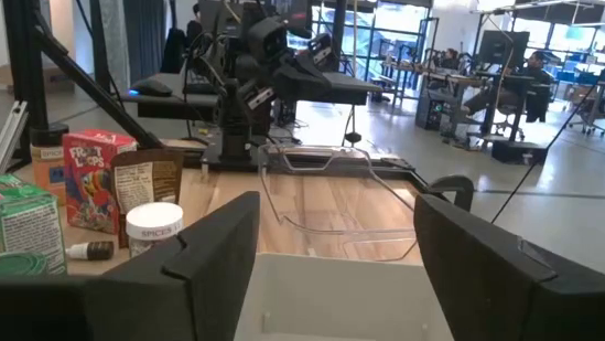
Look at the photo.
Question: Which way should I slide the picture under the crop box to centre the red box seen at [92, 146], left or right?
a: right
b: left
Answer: a

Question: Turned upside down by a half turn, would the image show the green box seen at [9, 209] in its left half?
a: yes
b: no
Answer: b

